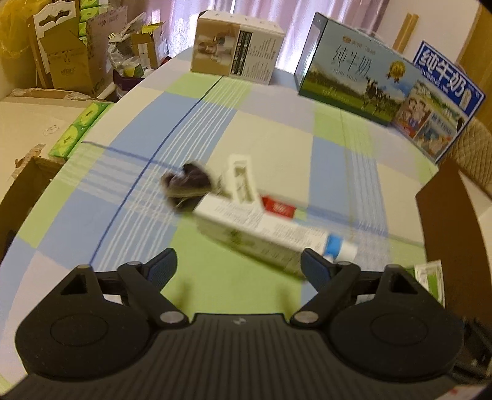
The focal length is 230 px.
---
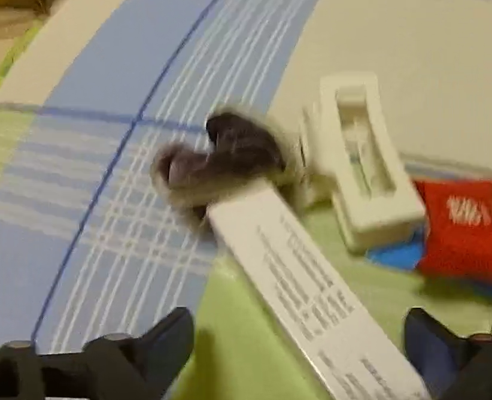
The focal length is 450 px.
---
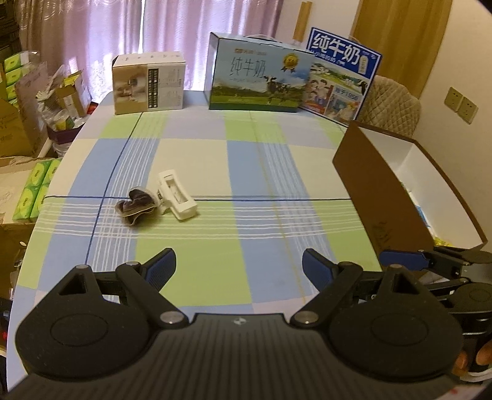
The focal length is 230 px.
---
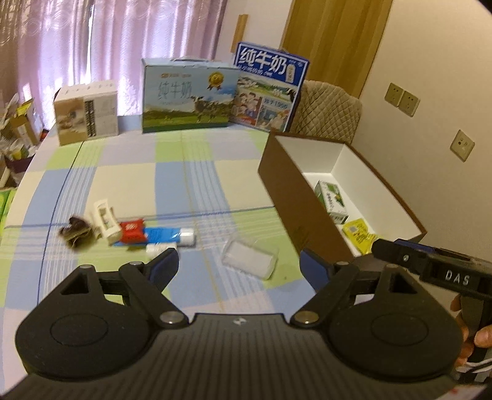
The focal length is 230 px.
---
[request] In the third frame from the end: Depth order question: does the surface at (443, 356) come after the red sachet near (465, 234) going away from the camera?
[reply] Nope.
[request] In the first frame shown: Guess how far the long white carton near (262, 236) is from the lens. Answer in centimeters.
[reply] 20 cm.
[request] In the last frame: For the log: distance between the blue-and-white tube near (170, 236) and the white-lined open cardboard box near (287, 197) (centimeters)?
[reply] 23 cm.
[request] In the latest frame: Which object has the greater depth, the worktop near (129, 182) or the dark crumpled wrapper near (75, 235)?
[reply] The worktop.
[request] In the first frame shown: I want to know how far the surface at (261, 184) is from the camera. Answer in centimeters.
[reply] 31 cm.
